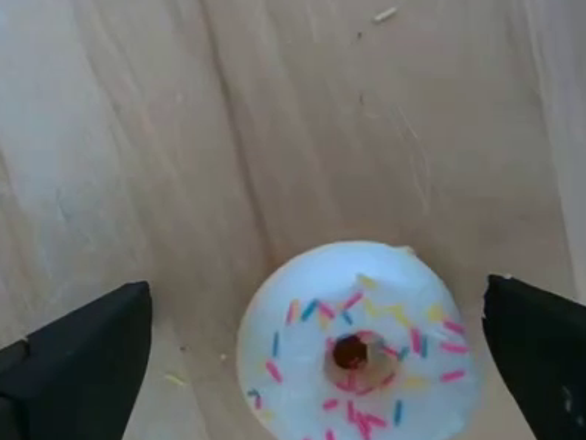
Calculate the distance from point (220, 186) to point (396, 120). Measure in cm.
4.4 cm

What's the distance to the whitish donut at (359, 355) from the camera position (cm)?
9.8 cm

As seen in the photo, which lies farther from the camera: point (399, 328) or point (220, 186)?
point (220, 186)

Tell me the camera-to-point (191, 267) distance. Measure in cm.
11.3 cm

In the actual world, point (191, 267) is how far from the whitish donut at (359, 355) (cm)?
4.3 cm

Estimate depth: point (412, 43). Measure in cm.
11.2 cm

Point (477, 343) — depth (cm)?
12.4 cm

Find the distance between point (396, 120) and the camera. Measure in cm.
11.4 cm

